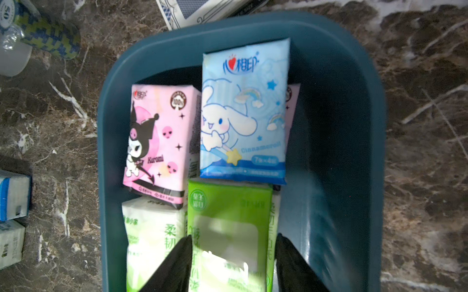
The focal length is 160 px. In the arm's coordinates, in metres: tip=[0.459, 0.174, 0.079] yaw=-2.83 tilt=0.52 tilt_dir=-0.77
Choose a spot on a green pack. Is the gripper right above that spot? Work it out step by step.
Green pack: pixel (228, 214)
Going straight down, the gripper lands at: (233, 242)
Offset right in the picture ≈ -0.003 m
Offset up in the picture ≈ 0.016 m
Picture right, in the arm's axes = (cos(yaw), sin(yaw)) = (cos(-2.83), sin(-2.83)) = (-0.952, -0.307)
Picture up, in the arm's axes = (-sin(yaw), cos(yaw)) = (0.307, -0.952)
Move = offset right × picture right + offset up × picture up = -0.003 × (-0.952, -0.307) + 0.016 × (0.307, -0.952) = (0.008, -0.014) m
Target = tip + move = (0.459, 0.174) + (0.008, -0.014) = (0.467, 0.160) m
Distance to move = √(0.008² + (-0.014)²) = 0.016 m
Lined up (within 0.02 m)? 0.016 < 0.02, so yes
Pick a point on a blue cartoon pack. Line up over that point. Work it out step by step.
Blue cartoon pack: pixel (242, 142)
Going straight down, the gripper lands at: (233, 242)
Offset right in the picture ≈ 0.005 m
Offset up in the picture ≈ 0.055 m
Picture right, in the arm's axes = (cos(yaw), sin(yaw)) = (cos(-2.83), sin(-2.83)) = (-0.952, -0.307)
Picture up, in the arm's axes = (-sin(yaw), cos(yaw)) = (0.307, -0.952)
Move = offset right × picture right + offset up × picture up = 0.005 × (-0.952, -0.307) + 0.055 × (0.307, -0.952) = (0.012, -0.054) m
Target = tip + move = (0.459, 0.174) + (0.012, -0.054) = (0.471, 0.120) m
Distance to move = √(0.012² + (-0.054)²) = 0.055 m
Lined up to begin with (within 0.02 m)? 0.055 ≥ 0.02, so no
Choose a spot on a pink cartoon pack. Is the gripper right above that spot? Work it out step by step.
Pink cartoon pack: pixel (163, 150)
Going straight down, the gripper lands at: (233, 242)
Offset right in the picture ≈ -0.047 m
Offset up in the picture ≈ 0.050 m
Picture right, in the arm's axes = (cos(yaw), sin(yaw)) = (cos(-2.83), sin(-2.83)) = (-0.952, -0.307)
Picture up, in the arm's axes = (-sin(yaw), cos(yaw)) = (0.307, -0.952)
Move = offset right × picture right + offset up × picture up = -0.047 × (-0.952, -0.307) + 0.050 × (0.307, -0.952) = (0.060, -0.033) m
Target = tip + move = (0.459, 0.174) + (0.060, -0.033) = (0.519, 0.141) m
Distance to move = √(0.060² + (-0.033)²) = 0.068 m
Lined up (within 0.02 m)? 0.068 ≥ 0.02, so no
